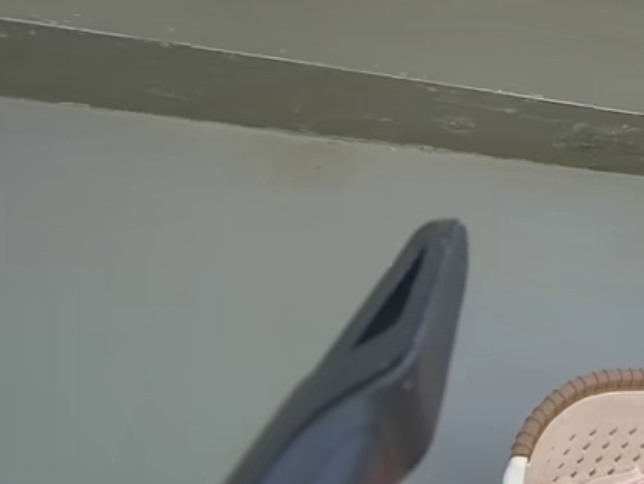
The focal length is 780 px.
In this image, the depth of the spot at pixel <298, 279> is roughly 0.593 metres.
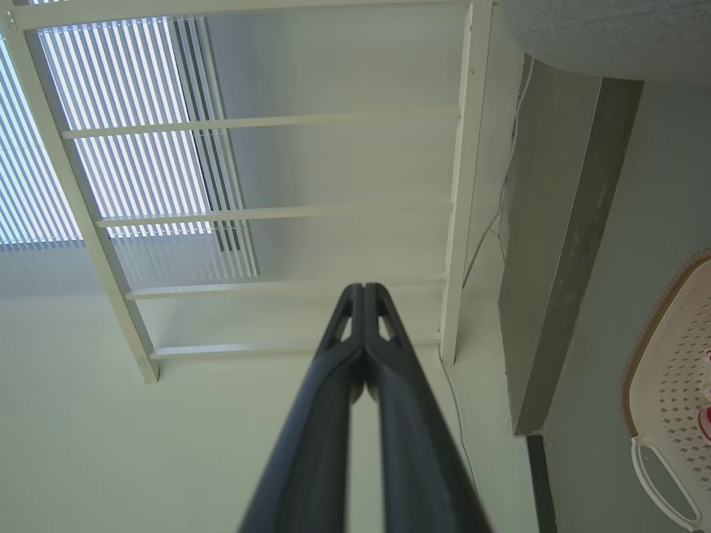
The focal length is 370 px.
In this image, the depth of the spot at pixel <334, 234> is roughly 1.073 metres.
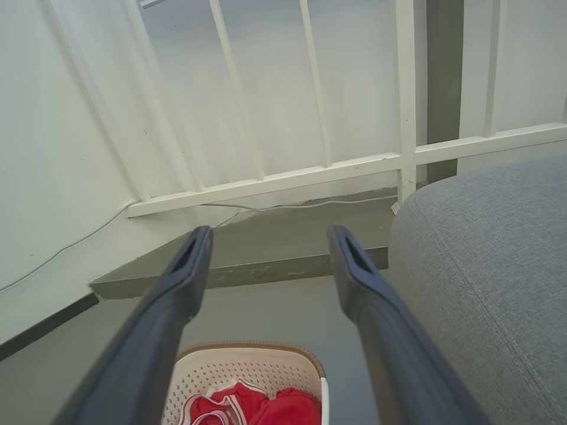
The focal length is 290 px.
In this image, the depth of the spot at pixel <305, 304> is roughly 0.714 metres.
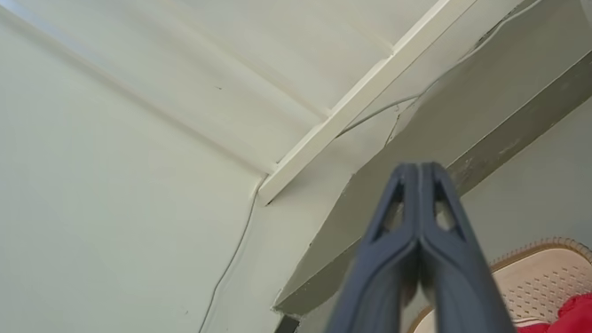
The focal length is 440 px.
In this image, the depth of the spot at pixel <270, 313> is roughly 1.056 metres.
